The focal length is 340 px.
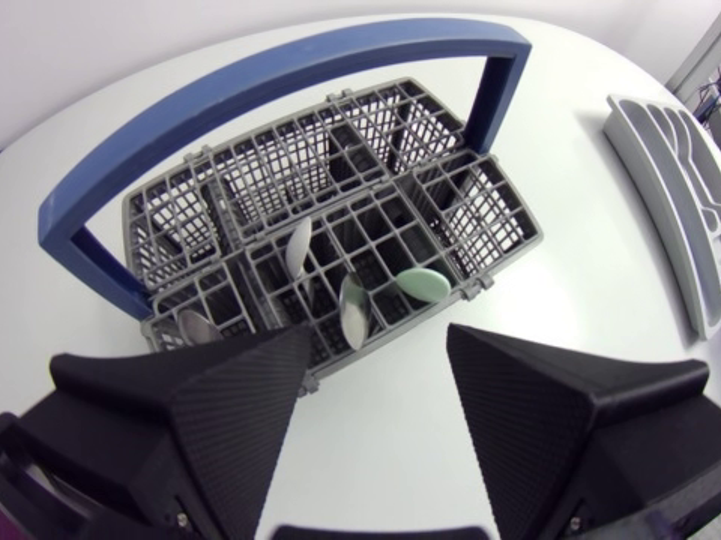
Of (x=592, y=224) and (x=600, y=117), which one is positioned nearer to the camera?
(x=592, y=224)

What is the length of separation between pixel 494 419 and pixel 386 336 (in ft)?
0.274

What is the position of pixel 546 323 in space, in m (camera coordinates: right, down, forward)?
(0.172, 0.053, 0.282)

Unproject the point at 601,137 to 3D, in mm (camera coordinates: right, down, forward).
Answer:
(347, -187, 374)

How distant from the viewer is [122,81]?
1.208 ft

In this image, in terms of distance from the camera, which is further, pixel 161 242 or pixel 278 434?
pixel 161 242

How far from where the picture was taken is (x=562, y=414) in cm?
4.7

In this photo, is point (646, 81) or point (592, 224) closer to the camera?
point (592, 224)

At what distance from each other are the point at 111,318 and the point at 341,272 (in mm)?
254

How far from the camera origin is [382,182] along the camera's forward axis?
7.07 inches

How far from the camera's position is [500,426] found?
0.070m

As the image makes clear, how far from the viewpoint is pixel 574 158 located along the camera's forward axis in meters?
0.353

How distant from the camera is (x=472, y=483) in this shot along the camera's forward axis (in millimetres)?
234

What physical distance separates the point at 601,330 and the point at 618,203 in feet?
0.578

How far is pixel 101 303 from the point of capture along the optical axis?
26.7cm

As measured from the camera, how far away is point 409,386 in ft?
0.858

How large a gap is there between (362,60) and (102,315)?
12.90 inches
